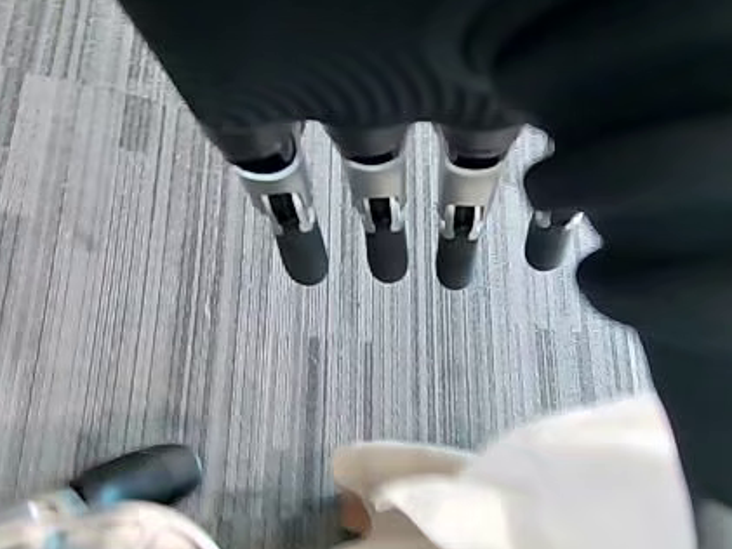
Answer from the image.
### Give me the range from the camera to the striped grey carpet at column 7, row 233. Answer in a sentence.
Measured from the camera, the striped grey carpet at column 7, row 233 is 60.5 centimeters away.

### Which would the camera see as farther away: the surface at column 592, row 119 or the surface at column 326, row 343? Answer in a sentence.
From the camera's viewpoint, the farther of the surface at column 592, row 119 and the surface at column 326, row 343 is the surface at column 326, row 343.

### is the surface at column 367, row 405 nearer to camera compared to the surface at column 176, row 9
No.

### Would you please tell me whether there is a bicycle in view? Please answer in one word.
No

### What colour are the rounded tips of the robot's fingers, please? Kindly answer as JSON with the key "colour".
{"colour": "black"}

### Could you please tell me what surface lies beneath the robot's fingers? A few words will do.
A striped carpet

